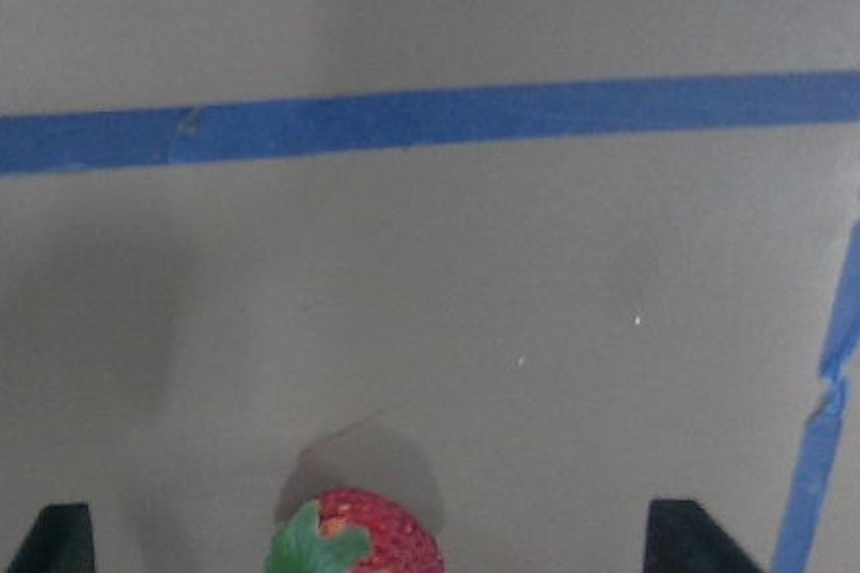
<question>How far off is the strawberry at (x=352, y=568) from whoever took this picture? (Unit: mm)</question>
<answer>165 mm</answer>
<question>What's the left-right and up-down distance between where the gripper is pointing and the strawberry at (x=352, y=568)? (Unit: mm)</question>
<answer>Left 2 mm, down 10 mm</answer>
